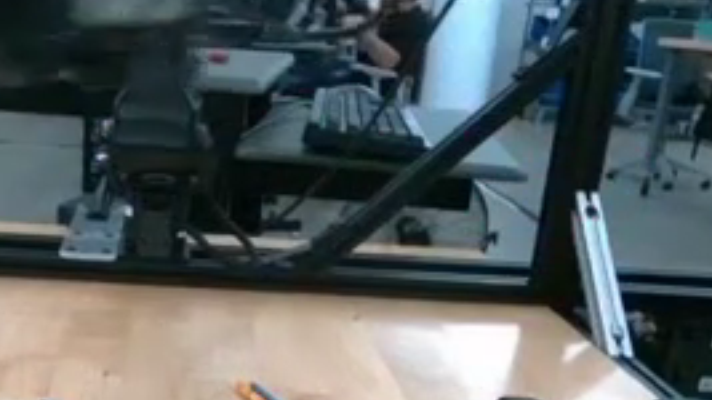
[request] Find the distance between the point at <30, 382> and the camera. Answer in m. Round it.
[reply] Approximately 0.52m.
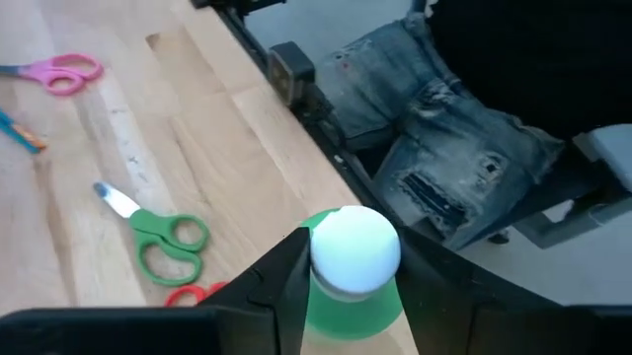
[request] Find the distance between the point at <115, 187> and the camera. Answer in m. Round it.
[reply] Approximately 0.28m.
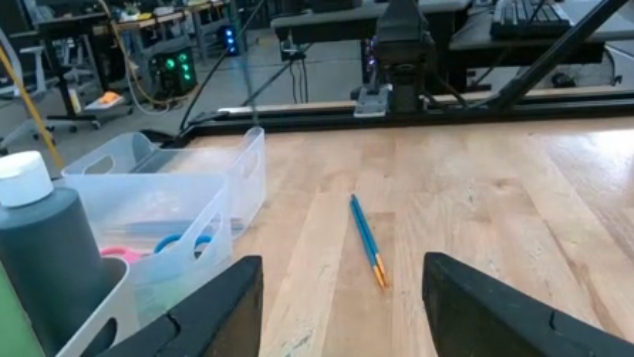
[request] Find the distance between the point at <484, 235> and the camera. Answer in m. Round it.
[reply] Approximately 0.43m.
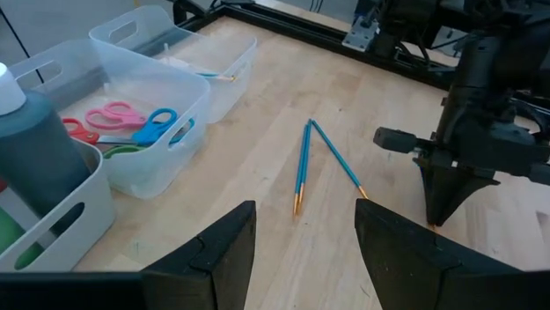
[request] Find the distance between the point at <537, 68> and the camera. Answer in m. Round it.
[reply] Approximately 0.23m.
